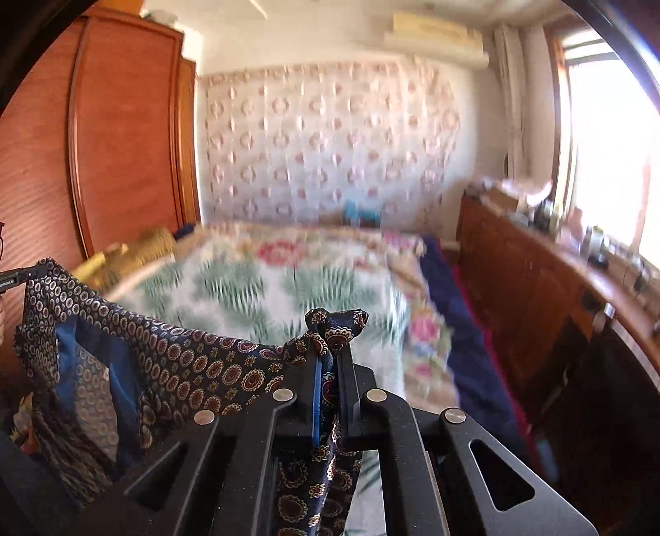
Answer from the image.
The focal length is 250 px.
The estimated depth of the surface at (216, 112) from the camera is 164.2cm.
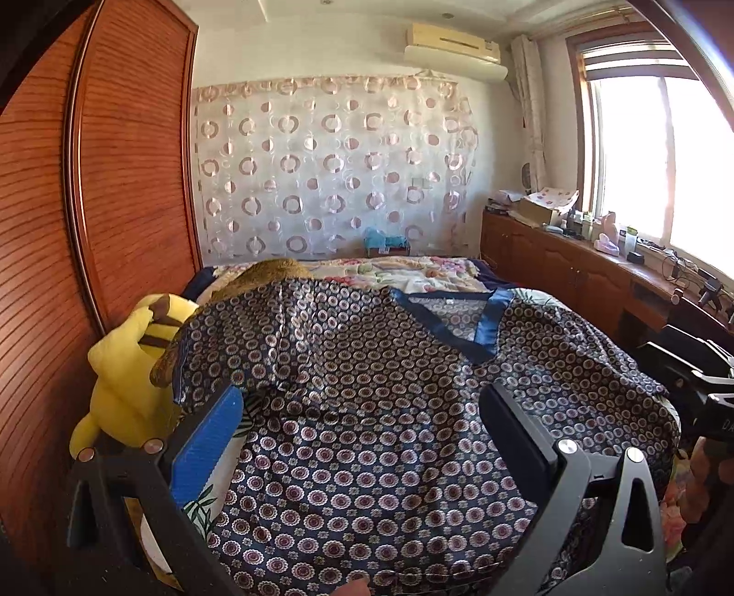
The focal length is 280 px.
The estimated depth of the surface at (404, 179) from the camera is 191.6cm.
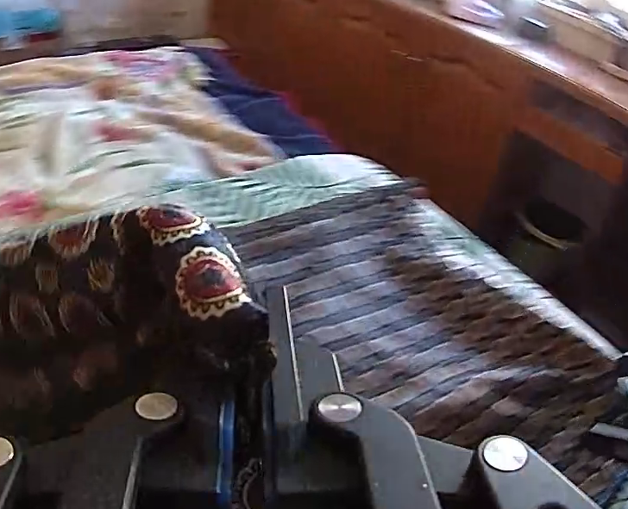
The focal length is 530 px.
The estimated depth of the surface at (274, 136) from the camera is 110.7cm.
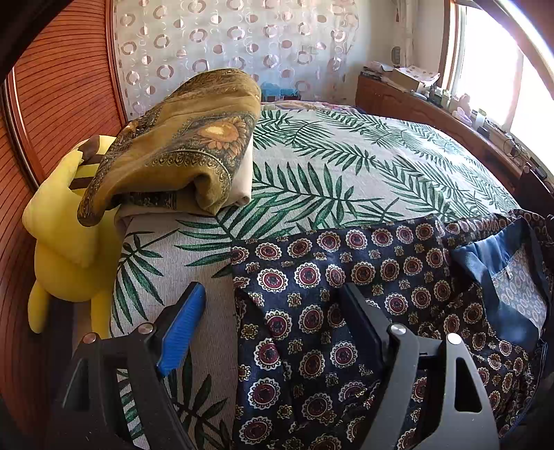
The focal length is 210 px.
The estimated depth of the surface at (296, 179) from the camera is 19.2cm.
